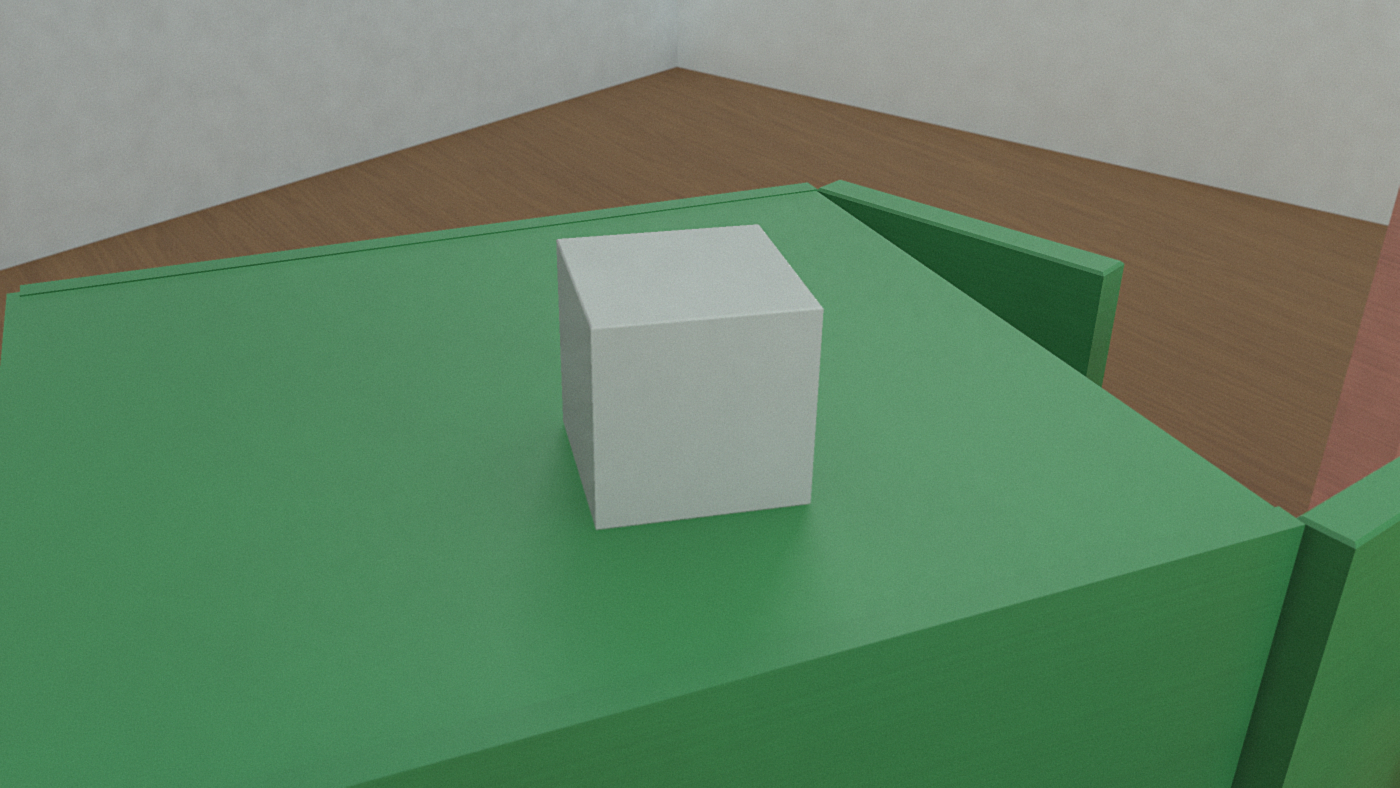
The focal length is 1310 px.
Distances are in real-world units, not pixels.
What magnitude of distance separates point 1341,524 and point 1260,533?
0.020 meters

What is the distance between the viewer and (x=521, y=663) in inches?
9.39

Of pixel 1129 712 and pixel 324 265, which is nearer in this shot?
pixel 1129 712

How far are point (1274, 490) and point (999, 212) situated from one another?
1203 millimetres

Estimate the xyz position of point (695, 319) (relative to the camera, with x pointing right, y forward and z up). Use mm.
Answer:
(-1, 258, 15)

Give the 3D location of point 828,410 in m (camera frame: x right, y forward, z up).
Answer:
(0.032, 0.324, -0.004)

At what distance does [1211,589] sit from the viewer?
0.915ft

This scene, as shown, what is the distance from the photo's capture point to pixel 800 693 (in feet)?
0.797

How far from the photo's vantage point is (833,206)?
450mm

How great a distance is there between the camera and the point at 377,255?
1.331 feet

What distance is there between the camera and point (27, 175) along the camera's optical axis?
2646 millimetres

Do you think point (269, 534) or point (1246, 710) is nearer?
point (269, 534)

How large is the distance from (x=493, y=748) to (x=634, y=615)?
42 mm

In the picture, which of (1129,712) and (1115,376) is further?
(1115,376)

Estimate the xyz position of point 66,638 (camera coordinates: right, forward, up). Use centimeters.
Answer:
(-11.7, 24.3, -4.5)

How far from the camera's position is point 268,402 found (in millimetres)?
322

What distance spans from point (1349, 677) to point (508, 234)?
0.270 meters

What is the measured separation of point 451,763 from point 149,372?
0.168 metres

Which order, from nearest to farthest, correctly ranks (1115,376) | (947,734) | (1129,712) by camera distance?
(947,734) → (1129,712) → (1115,376)

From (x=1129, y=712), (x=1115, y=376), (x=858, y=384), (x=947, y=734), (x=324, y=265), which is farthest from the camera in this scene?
(x=1115, y=376)

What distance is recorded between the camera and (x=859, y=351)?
1.157 ft

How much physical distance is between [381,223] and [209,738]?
281.0 centimetres

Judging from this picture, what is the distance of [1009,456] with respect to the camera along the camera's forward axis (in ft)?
1.003
